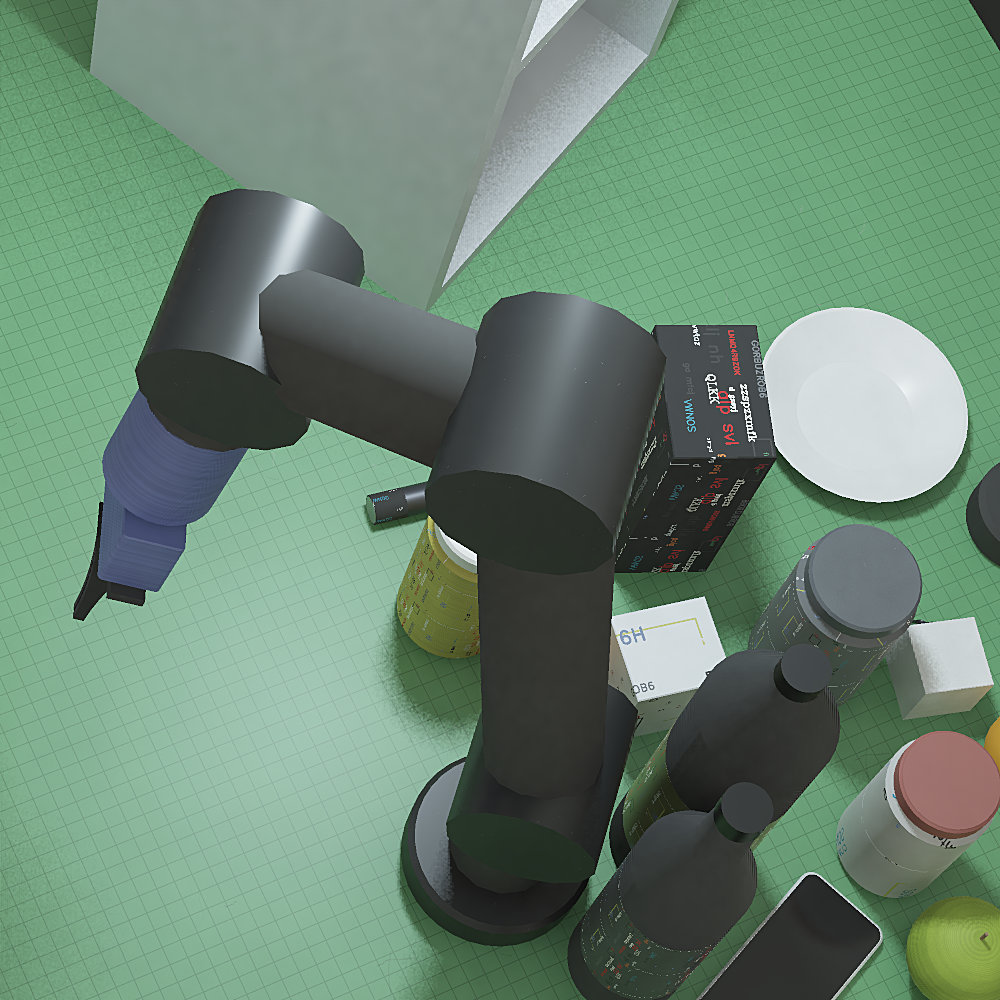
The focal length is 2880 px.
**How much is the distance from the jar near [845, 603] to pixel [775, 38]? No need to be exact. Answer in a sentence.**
Taking depth into account, the jar near [845, 603] and pixel [775, 38] are 2 feet apart.

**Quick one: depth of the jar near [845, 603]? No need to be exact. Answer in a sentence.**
The z-distance from the camera to the jar near [845, 603] is 6 feet.

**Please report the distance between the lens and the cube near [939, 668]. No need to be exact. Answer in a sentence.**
In this image, the depth of the cube near [939, 668] is roughly 6 feet.

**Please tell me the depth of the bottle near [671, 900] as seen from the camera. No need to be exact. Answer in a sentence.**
The bottle near [671, 900] lies at roughly 6 feet from the camera.

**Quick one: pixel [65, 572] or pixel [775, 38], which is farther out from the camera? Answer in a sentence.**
Of the pair pixel [775, 38] and pixel [65, 572], the one farther out is pixel [775, 38].

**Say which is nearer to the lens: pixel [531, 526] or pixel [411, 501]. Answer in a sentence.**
Of pixel [531, 526] and pixel [411, 501], nearest the camera position is pixel [531, 526].

